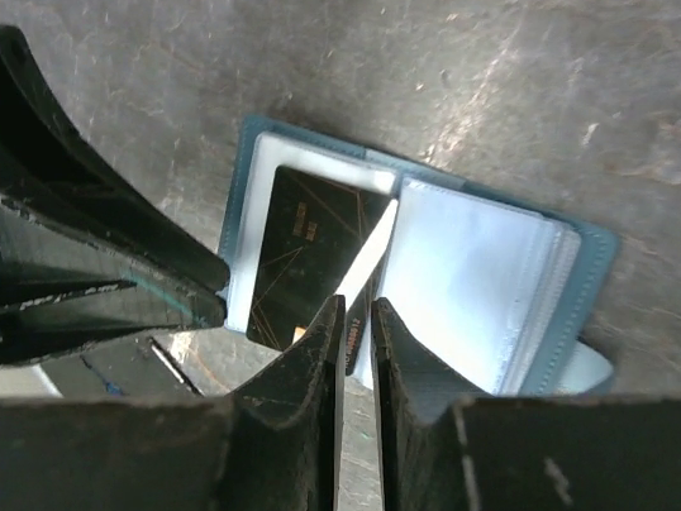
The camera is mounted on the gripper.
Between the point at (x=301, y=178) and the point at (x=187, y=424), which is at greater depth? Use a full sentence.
Of the point at (x=301, y=178) and the point at (x=187, y=424), the one farther from the camera is the point at (x=301, y=178).
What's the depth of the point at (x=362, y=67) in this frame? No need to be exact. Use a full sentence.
From the lens, the point at (x=362, y=67) is about 204 mm away.
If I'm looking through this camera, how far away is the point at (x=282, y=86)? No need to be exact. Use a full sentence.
The photo places the point at (x=282, y=86) at a depth of 227 mm.
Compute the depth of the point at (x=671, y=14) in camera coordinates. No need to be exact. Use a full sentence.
In camera coordinates, the point at (x=671, y=14) has a depth of 145 mm.
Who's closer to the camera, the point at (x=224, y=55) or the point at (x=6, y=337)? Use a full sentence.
Depth-wise, of the point at (x=224, y=55) and the point at (x=6, y=337), the nearer is the point at (x=6, y=337).
